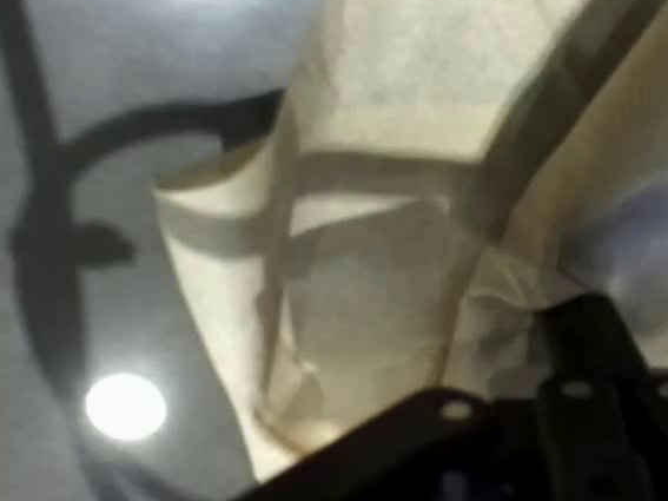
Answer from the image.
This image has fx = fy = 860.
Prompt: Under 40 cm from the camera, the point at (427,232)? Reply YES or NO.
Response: YES.

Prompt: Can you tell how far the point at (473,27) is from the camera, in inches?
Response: Roughly 5.7 in.

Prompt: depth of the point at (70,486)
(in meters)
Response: Depth: 0.194 m.

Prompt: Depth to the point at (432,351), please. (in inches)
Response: It's roughly 6.7 in from the lens.

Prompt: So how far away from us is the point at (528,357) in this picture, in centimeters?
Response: Roughly 15.9 cm from the viewpoint.

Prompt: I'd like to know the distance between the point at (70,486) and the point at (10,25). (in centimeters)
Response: Best guess: 9.9 cm.

